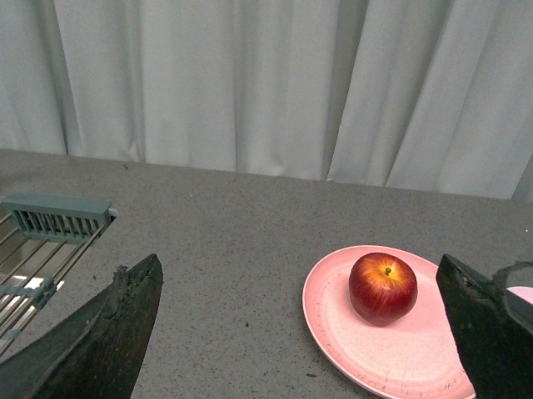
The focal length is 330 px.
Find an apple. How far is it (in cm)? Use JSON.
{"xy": [381, 284], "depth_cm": 37.6}
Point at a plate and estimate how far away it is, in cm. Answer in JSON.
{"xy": [405, 359], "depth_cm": 37.5}
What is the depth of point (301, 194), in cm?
67.3
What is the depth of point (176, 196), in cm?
64.4
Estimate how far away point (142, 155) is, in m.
0.755
